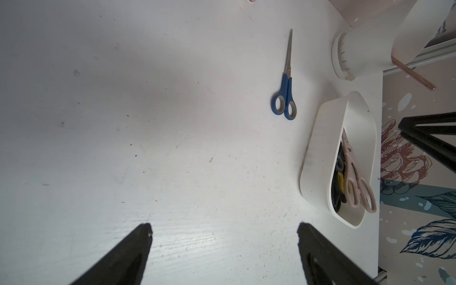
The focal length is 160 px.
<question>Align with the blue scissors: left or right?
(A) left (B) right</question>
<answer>B</answer>
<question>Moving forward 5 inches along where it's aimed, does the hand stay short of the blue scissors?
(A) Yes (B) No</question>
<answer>A</answer>
